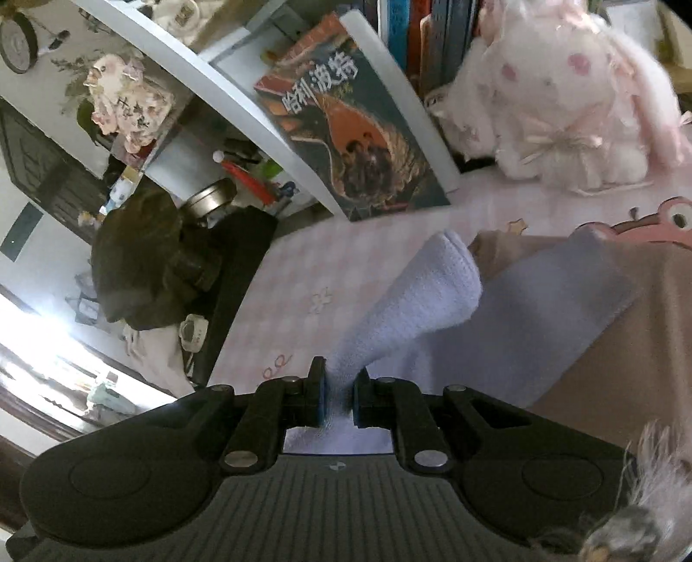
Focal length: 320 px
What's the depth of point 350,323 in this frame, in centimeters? 34.5 cm
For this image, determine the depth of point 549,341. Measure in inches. 7.1 in
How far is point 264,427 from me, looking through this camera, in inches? 2.6 in
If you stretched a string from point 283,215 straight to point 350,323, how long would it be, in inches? 14.7 in
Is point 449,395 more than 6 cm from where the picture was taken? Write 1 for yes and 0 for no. 1
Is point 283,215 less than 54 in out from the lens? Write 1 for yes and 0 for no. 1
